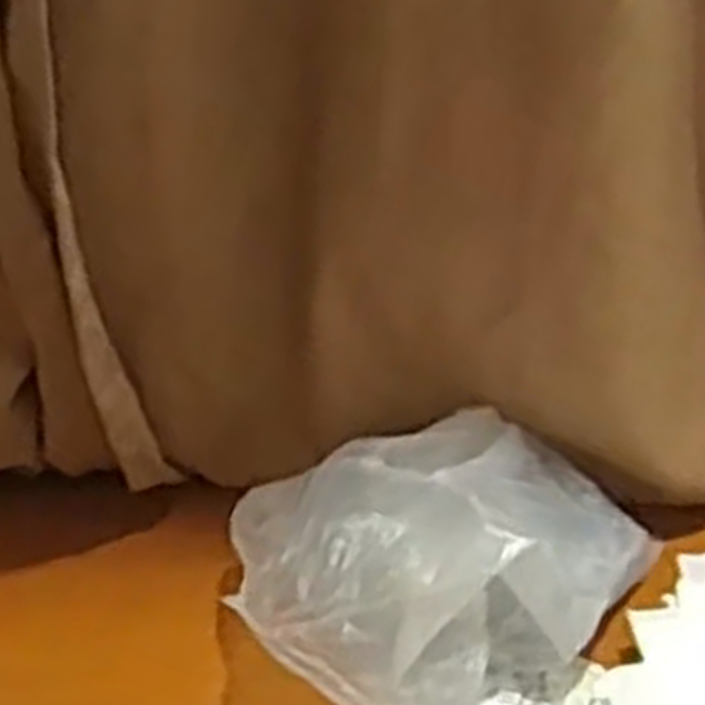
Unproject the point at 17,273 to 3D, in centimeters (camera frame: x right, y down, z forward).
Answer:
(-17.4, -4.1, 72.0)

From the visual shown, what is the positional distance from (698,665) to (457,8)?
392 millimetres

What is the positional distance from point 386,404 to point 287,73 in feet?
0.717

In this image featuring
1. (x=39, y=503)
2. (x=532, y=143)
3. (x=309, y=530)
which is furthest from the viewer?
(x=39, y=503)

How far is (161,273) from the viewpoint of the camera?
0.760 m

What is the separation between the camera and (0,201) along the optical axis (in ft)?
2.291

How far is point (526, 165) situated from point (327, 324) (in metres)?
0.171

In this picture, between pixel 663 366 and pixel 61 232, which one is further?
pixel 663 366

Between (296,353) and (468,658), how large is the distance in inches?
7.81

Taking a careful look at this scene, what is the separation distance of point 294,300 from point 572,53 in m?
0.227

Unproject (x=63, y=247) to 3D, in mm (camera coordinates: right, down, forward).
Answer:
(-146, -53, 697)

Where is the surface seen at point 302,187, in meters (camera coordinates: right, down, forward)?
(-0.026, -0.086, 0.728)

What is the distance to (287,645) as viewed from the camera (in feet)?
2.320

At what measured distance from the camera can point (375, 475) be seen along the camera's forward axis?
747mm

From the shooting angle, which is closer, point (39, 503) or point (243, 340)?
point (243, 340)

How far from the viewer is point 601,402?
0.800 meters

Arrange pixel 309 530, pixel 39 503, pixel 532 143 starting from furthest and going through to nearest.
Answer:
pixel 39 503, pixel 309 530, pixel 532 143

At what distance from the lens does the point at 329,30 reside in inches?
26.60

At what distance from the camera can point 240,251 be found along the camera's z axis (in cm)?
75.6

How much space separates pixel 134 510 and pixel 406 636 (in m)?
0.258

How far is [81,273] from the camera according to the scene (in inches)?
27.96

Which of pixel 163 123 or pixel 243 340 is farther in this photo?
pixel 243 340

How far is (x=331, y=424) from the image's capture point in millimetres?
830
